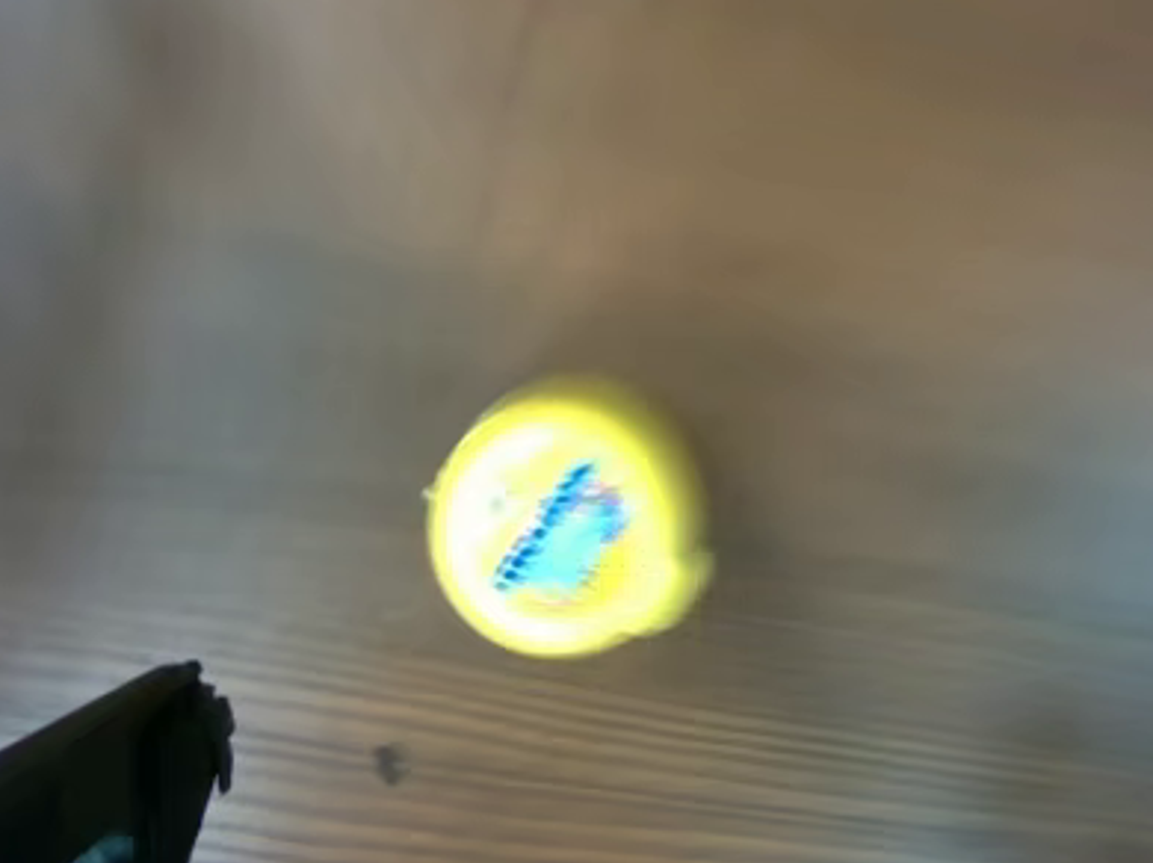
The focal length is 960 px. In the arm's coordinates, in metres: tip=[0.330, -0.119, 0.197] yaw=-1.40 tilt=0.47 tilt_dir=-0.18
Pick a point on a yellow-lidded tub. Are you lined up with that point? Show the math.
Yellow-lidded tub: at (566, 492)
Spot straight below the gripper: (593, 502)
Offset right in the picture ≈ -0.007 m
Offset up in the picture ≈ 0.002 m
Picture right, in the arm's axes = (cos(yaw), sin(yaw)) = (cos(-1.40), sin(-1.40)) = (0.170, -0.985)
Picture up, in the arm's axes = (-sin(yaw), cos(yaw)) = (0.985, 0.170)
Move = offset right · picture right + offset up · picture up = -0.007 · (0.170, -0.985) + 0.002 · (0.985, 0.170) = (0.001, 0.007) m
Target = tip + move = (0.330, -0.119) + (0.001, 0.007) = (0.331, -0.112) m
Distance to move = √(0.001² + 0.007²) = 0.007 m
Lined up (within 0.02 m)? 0.007 < 0.02, so yes
